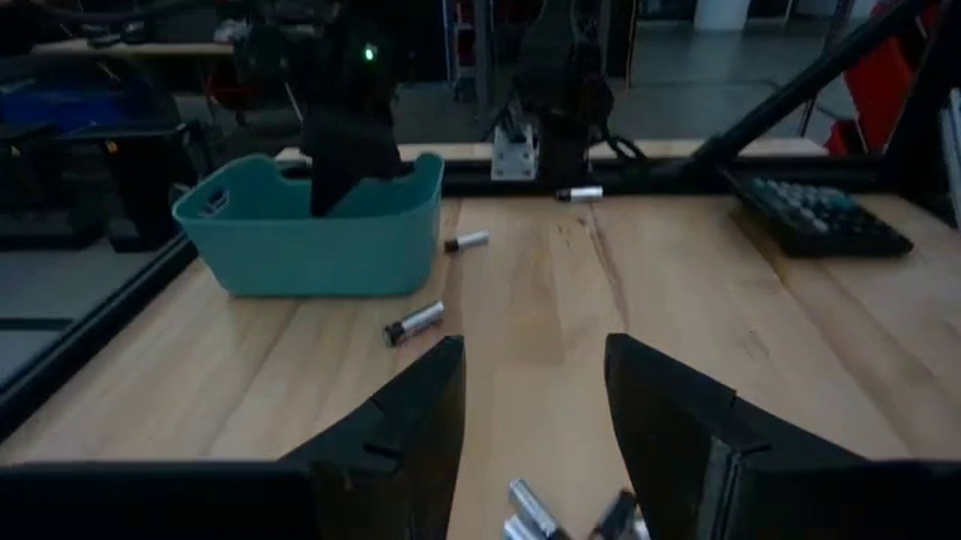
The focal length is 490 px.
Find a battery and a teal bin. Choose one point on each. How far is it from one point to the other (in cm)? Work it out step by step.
Battery: pixel (409, 327), depth ≈ 35.0 cm
Teal bin: pixel (275, 252), depth ≈ 36.4 cm
Gap in the image plane ≈ 11.6 cm
Depth gap = 36.4 - 35.0 = 1.4 cm
Distance = sqrt(gap in the image plane^2 + depth gap^2) = sqrt(11.6^2 + 1.4^2) = 11.7 cm
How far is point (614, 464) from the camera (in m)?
0.261
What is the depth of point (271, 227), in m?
0.347
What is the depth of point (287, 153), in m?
0.695
